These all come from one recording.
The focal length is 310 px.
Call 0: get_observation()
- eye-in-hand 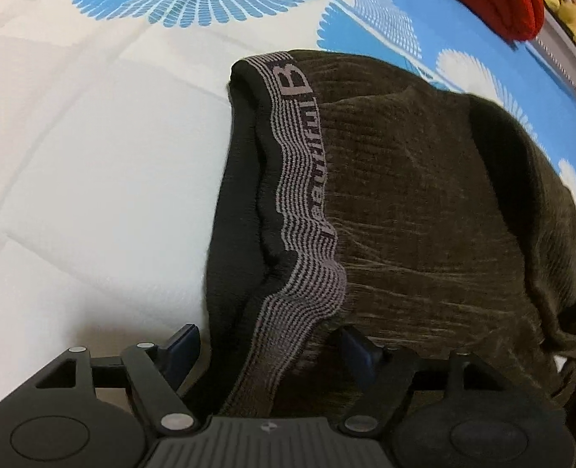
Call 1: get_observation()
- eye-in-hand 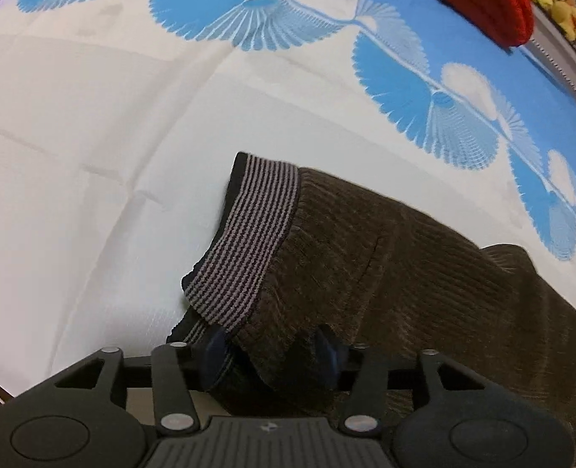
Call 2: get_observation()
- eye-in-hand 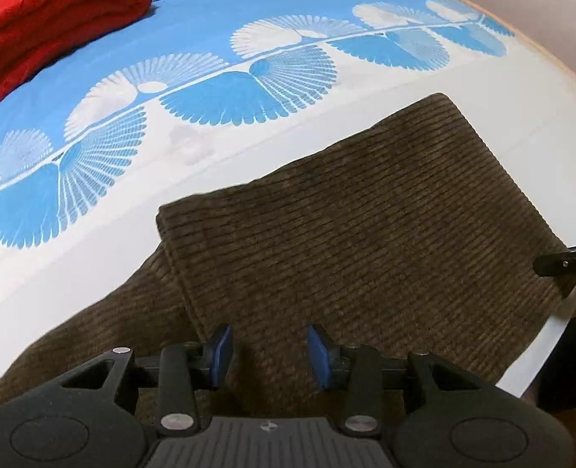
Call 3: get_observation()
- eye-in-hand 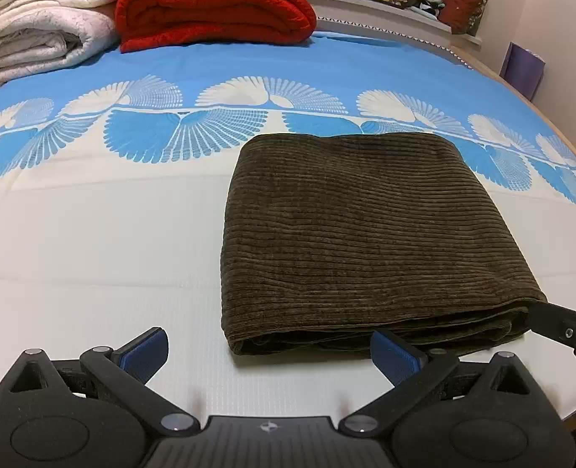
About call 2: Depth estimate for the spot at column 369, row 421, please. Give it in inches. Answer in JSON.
{"result_in": 2.3}
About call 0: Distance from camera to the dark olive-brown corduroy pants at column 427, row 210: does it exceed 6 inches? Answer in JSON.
{"result": true}
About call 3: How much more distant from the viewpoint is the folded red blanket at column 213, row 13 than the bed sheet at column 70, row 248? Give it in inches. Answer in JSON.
{"result_in": 16.8}
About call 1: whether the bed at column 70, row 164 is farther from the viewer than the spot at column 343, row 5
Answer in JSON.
{"result": false}
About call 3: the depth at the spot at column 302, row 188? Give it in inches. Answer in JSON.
{"result_in": 12.4}
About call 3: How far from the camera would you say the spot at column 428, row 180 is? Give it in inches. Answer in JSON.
{"result_in": 14.2}
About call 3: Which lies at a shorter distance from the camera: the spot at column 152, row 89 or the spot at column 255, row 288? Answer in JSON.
{"result": "spot at column 255, row 288"}
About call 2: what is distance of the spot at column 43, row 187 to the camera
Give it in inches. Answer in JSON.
{"result_in": 12.6}
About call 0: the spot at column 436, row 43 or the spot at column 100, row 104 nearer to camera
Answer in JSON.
{"result": "spot at column 100, row 104"}
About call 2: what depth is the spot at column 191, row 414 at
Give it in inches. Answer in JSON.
{"result_in": 2.4}
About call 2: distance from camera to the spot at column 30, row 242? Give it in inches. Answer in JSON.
{"result_in": 10.9}
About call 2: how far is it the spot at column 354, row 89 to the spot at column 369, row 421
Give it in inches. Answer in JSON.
{"result_in": 16.9}
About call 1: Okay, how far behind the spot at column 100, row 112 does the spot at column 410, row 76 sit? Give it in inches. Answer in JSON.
{"result_in": 5.7}
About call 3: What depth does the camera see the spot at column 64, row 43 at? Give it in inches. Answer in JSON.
{"result_in": 24.7}
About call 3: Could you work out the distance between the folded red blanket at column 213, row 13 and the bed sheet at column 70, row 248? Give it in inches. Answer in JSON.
{"result_in": 30.8}
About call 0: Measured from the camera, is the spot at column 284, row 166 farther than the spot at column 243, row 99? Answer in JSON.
{"result": false}
